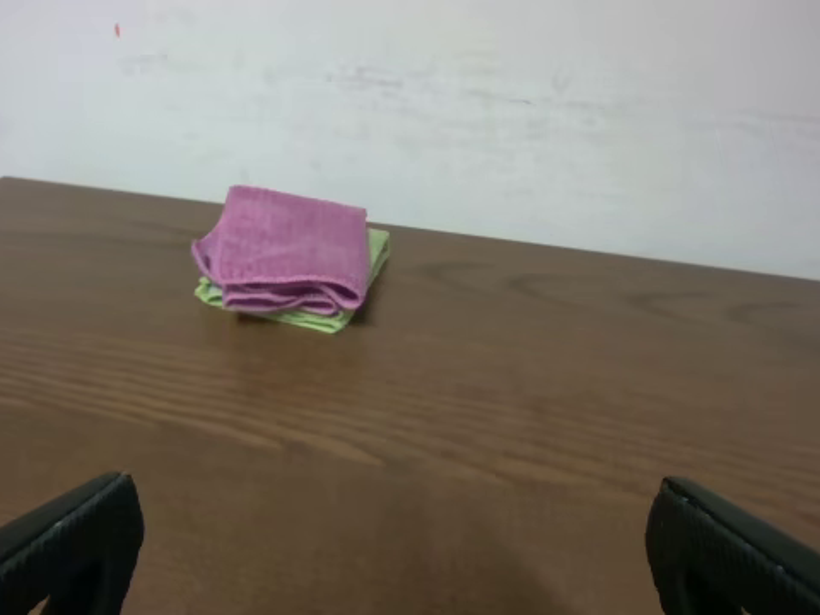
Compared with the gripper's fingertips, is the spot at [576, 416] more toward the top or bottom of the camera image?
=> Top
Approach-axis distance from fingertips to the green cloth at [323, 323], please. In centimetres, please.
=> 31.6
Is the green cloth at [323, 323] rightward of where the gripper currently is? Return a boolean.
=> False
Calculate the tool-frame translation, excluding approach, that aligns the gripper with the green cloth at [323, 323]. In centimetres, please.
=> left: 5.3 and down: 13.1
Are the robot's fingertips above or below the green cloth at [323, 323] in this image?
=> Below
